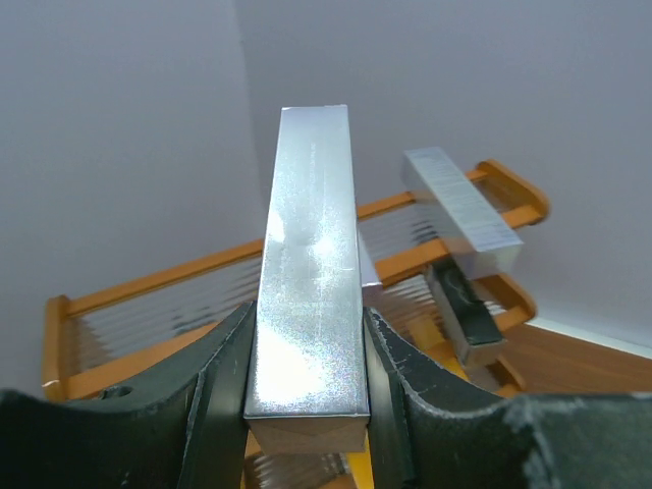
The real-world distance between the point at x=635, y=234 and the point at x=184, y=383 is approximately 65.1 cm.
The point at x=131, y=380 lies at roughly 7.9 cm from the camera.
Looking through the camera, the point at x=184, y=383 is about 7.5 cm away.
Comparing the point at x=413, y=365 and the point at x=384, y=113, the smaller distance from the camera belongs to the point at x=413, y=365.
